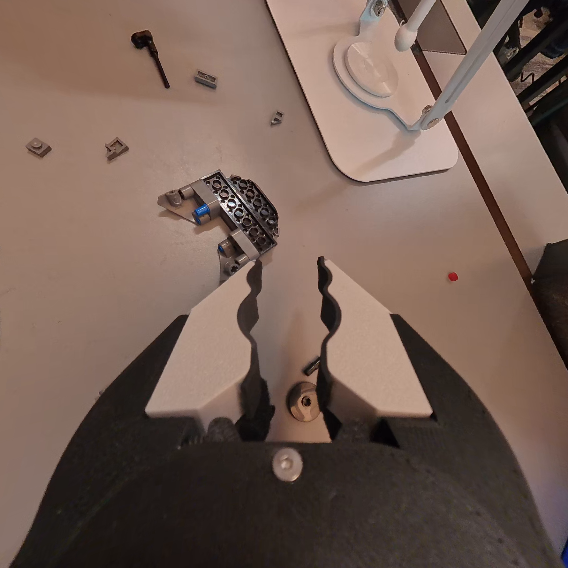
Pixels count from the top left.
Input: When you look at this photo, can you tell me which of the two, the surface at (492, 251) or the surface at (192, 339), is positioned farther away from the camera that took it?
[A] the surface at (192, 339)
[B] the surface at (492, 251)
Output: [B]
Input: Where along the depth axis is the partly built model at (236, 215), counting from the camera?
[A] 17 cm
[B] 8 cm
Output: [A]
Input: For this image, determine the depth of the pale table at (83, 278).
[A] 23 cm
[B] 15 cm
Output: [B]
